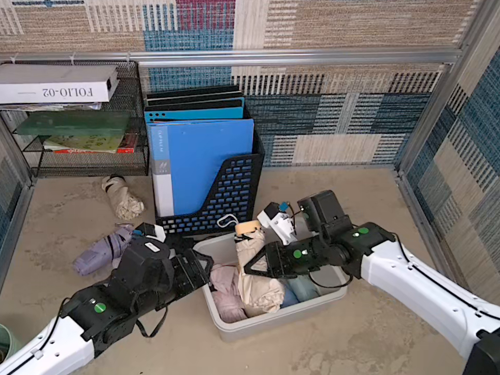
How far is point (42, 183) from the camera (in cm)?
124.2
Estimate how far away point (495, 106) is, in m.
0.880
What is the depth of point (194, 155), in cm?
92.8
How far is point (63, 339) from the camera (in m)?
0.494
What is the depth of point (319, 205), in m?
0.659
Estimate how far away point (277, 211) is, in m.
0.769
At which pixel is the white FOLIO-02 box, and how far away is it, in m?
(84, 85), 0.805 m
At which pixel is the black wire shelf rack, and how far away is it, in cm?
(110, 138), 104.0 cm
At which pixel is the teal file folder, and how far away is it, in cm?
(232, 108), 95.6 cm
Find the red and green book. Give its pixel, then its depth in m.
(126, 143), 1.034 m
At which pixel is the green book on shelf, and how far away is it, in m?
(45, 123), 0.994 m
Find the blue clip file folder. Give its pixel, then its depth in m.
(188, 157), 0.917 m
